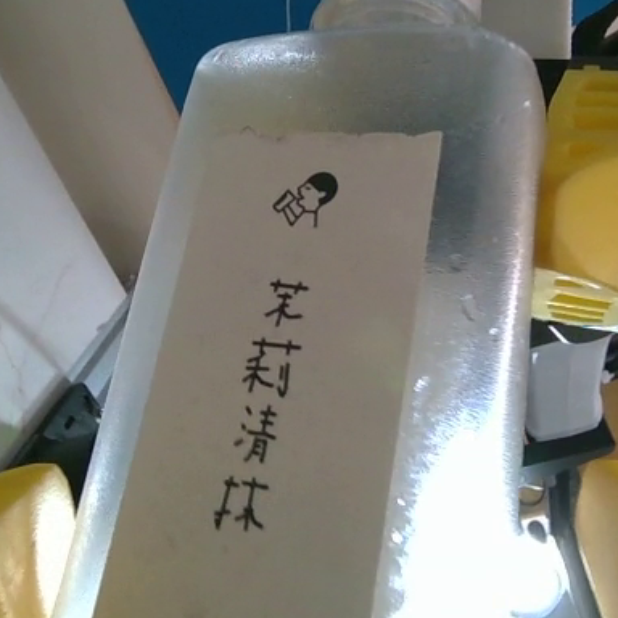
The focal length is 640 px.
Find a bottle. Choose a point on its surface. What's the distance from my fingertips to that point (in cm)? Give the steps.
Where the fingertips would meet: at (323, 495), depth ≈ 9.4 cm
Bottle: at (346, 184), depth ≈ 8.3 cm
Forward = object depth - fingertip depth = 8.3 - 9.4 = -1.1 cm
Right of the fingertips ≈ 0.3 cm
Down from the fingertips ≈ -4.5 cm
Straight-line distance = sqrt(forward^2 + right^2 + down^2) = sqrt((-1.1)^2 + 0.3^2 + (-4.5)^2) = 4.6 cm
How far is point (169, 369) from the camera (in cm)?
7.8
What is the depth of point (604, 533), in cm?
8.6
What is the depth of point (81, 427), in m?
0.531
